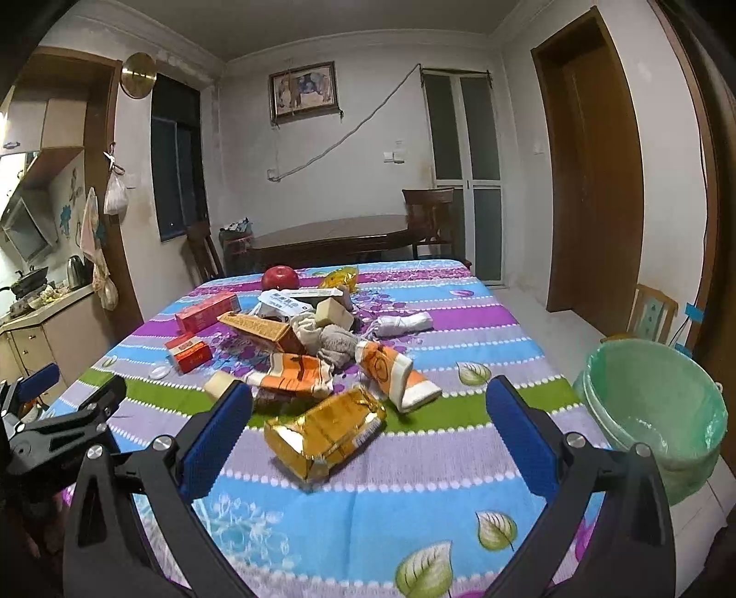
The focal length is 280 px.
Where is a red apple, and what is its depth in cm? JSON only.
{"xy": [281, 277], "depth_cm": 54.2}
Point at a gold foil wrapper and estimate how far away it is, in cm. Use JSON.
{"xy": [325, 430], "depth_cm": 20.6}
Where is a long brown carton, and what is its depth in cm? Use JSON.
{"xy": [267, 332], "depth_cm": 32.9}
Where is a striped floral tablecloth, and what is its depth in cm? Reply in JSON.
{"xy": [414, 488], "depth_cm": 17.4}
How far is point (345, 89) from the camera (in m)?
1.87
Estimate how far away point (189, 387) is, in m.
0.31
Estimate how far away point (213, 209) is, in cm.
217.5
